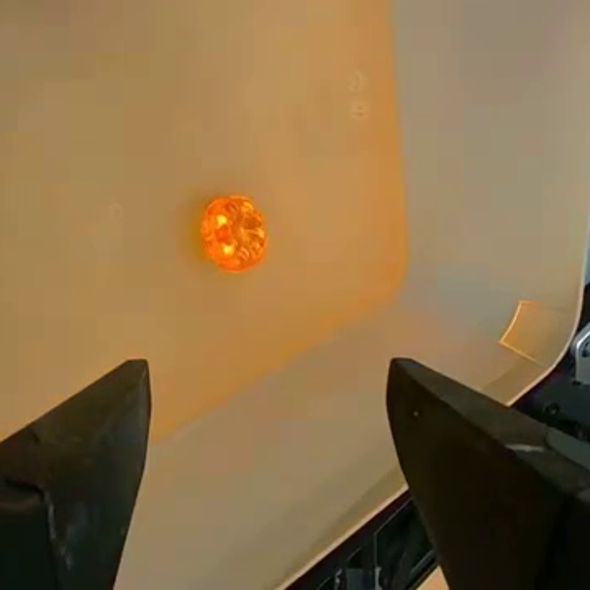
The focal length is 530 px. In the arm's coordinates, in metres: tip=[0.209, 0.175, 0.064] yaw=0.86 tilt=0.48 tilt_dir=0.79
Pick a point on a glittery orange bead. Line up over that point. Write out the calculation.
Glittery orange bead: at (231, 231)
Going straight down, the gripper lands at: (154, 276)
Offset right in the image ≈ 0.025 m
Offset up in the image ≈ 0.012 m
Image right, in the arm's axes = (cos(yaw), sin(yaw)) = (cos(0.86), sin(0.86)) = (0.652, 0.758)
Image up, in the arm's axes = (-sin(yaw), cos(yaw)) = (-0.758, 0.652)
Move = offset right × image right + offset up × image up = 0.025 × (0.652, 0.758) + 0.012 × (-0.758, 0.652) = (0.007, 0.027) m
New position = tip + move = (0.209, 0.175) + (0.007, 0.027) = (0.216, 0.202) m
Length of the move = √(0.007² + 0.027²) = 0.028 m
Lined up before the move (within 0.02 m)? 0.028 ≥ 0.02, so no
